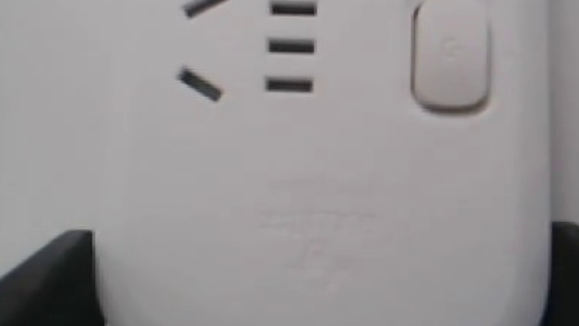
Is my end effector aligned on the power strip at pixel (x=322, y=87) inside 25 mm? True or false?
False.
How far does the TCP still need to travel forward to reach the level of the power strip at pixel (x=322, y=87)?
Around 6 mm.
